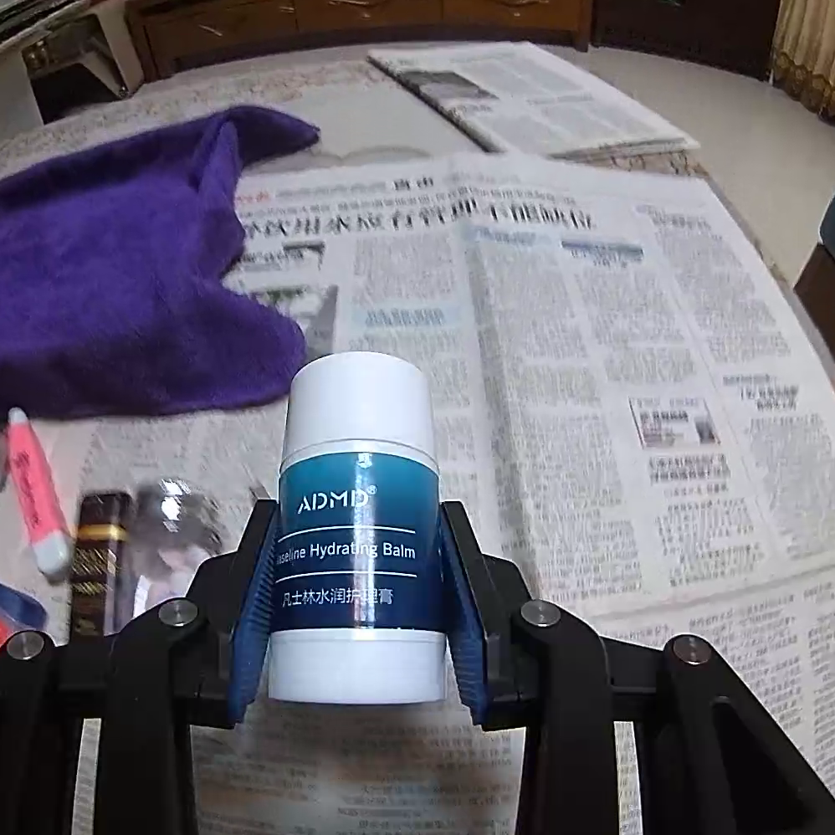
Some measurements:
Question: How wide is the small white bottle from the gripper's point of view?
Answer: 3.0 centimeters

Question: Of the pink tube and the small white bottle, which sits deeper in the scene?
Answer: The pink tube

